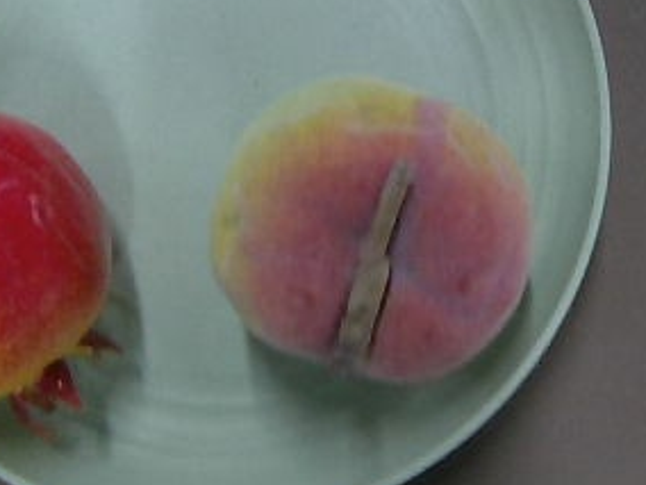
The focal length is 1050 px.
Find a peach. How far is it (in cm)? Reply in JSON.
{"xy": [312, 165], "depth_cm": 25.0}
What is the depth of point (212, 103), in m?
0.320
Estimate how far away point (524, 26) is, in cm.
30.5
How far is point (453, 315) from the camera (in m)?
0.253
